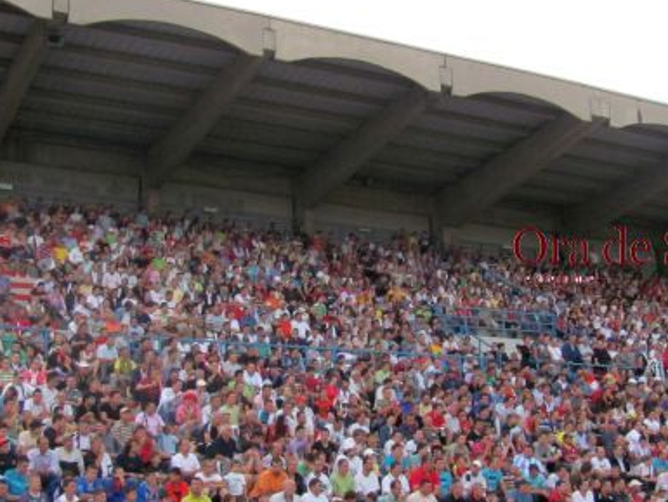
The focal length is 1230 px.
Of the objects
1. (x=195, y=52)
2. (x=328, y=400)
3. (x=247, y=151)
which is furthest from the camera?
(x=247, y=151)

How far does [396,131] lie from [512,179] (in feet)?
13.7

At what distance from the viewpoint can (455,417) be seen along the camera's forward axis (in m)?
20.6

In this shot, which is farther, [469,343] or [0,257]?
[469,343]

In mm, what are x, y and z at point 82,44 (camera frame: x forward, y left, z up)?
(23076, 4743, 3893)

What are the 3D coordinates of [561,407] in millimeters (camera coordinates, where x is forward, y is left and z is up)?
(22960, -4244, -2916)

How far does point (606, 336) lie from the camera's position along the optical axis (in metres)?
29.3

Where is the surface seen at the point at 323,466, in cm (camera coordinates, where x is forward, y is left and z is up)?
(1698, 14, -298)

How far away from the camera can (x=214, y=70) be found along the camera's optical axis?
2444cm

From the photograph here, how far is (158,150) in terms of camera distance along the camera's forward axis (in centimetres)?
2713

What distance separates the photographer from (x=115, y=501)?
48.1 feet

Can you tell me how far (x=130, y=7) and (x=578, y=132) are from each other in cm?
1106

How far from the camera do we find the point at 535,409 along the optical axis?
22.6m

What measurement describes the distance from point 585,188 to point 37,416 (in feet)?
67.1

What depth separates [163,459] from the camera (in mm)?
16089

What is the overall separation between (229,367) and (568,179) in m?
15.1

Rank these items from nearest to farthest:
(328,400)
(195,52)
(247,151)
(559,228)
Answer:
1. (328,400)
2. (195,52)
3. (247,151)
4. (559,228)

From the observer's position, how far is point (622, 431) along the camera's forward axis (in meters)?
22.8

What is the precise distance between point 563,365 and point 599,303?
18.8 ft

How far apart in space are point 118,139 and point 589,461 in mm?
12692

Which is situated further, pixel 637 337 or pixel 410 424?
pixel 637 337

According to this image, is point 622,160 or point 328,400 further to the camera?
point 622,160

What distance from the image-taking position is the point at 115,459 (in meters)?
15.8
